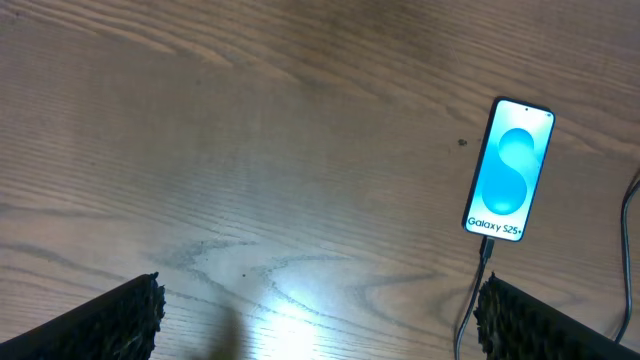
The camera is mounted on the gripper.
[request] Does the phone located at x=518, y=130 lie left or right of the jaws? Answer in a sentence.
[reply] Relative to the end effector, the phone located at x=518, y=130 falls on the right.
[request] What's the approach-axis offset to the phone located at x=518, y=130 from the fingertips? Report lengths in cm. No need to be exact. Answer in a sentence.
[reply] The along-axis distance from the fingertips to the phone located at x=518, y=130 works out to 29 cm.
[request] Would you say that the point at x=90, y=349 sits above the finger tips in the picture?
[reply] No.
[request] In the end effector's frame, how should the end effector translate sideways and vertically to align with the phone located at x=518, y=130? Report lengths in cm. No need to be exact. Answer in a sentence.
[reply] In the end effector's frame, pointing the fingers straight at the phone located at x=518, y=130 calls for a shift of 23 cm to the right and 4 cm down.
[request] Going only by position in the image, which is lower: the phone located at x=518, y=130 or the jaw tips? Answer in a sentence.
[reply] In the image, the jaw tips appear lower than the phone located at x=518, y=130.
